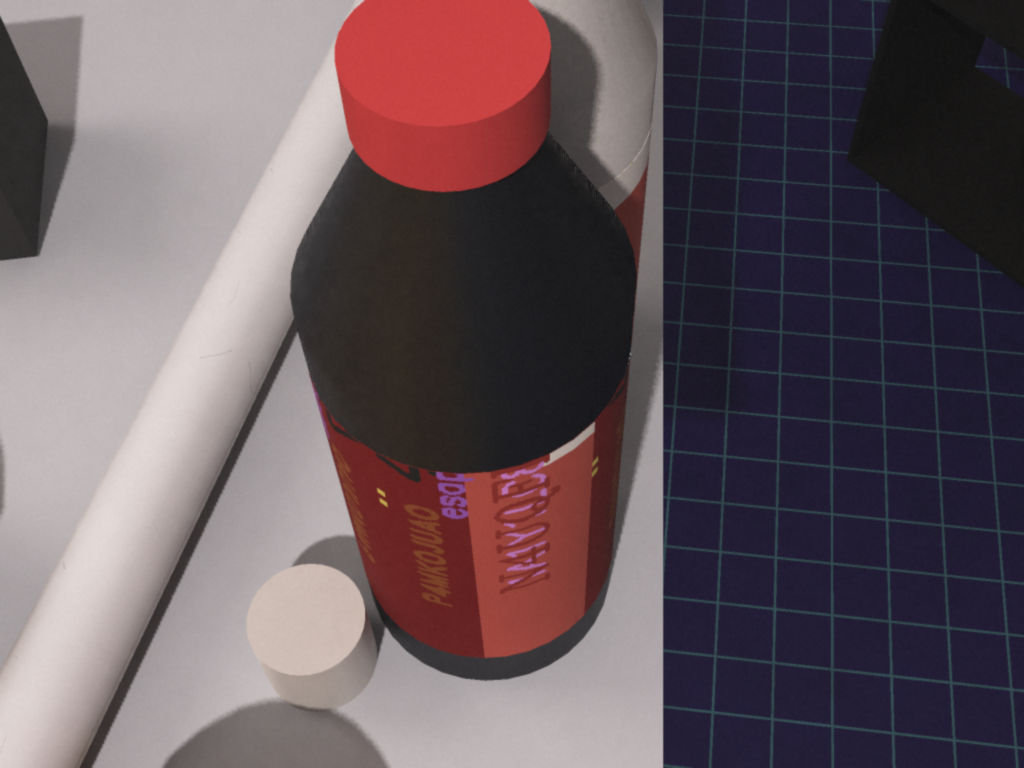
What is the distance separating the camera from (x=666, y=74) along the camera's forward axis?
171.7 cm

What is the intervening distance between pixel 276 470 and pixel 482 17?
18.1 cm

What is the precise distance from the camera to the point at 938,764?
4.012ft

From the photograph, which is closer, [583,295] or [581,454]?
[583,295]

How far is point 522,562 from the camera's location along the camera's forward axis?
0.838ft

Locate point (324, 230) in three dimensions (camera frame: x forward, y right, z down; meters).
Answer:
(0.209, -0.030, -0.024)

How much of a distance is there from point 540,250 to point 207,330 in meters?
0.158

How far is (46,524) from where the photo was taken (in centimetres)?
33.2

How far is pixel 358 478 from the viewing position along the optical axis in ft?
0.793

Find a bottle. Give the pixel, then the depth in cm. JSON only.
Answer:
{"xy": [468, 338], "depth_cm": 20.0}

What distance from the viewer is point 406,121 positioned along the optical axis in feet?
0.569

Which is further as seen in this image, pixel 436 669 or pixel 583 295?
pixel 436 669

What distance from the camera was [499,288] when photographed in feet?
0.647

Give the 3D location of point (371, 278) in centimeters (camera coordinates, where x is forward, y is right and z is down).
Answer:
(20.0, -2.1, -1.6)

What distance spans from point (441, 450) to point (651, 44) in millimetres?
93

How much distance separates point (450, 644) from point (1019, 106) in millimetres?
1573

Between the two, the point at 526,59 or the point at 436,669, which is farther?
the point at 436,669

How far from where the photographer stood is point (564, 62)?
234mm
